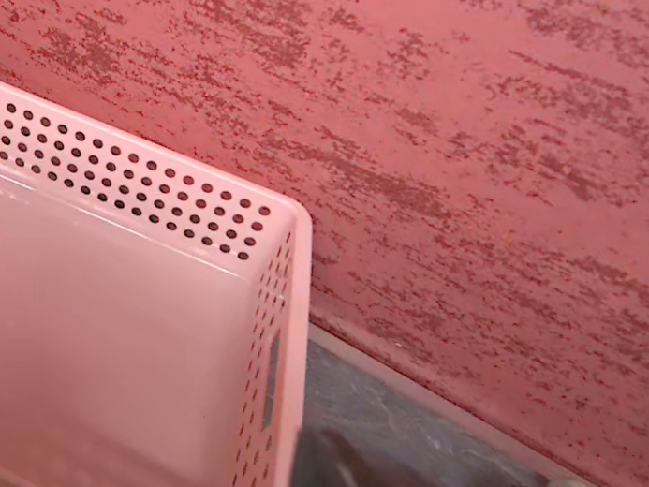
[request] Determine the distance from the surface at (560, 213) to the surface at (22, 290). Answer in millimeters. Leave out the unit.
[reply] 345
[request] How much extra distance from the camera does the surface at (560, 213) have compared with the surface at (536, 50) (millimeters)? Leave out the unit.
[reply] 61
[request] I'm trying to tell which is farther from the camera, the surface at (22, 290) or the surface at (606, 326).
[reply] surface at (606, 326)
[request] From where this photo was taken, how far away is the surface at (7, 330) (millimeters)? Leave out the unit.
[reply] 393
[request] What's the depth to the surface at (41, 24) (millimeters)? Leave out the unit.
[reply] 442
